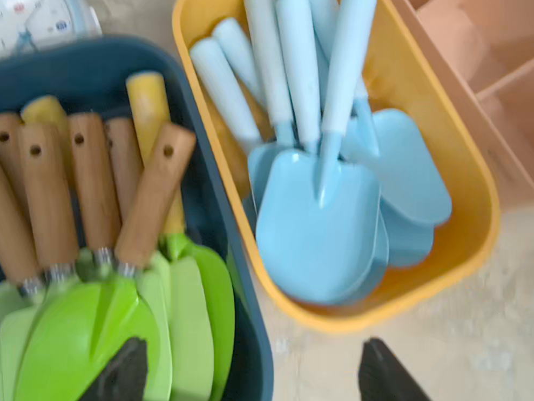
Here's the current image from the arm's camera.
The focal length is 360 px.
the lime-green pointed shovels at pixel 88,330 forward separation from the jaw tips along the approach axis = 0.078 meters
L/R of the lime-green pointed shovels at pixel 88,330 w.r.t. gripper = left
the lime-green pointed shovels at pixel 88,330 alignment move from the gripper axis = 0.097 meters to the left / 0.090 meters down
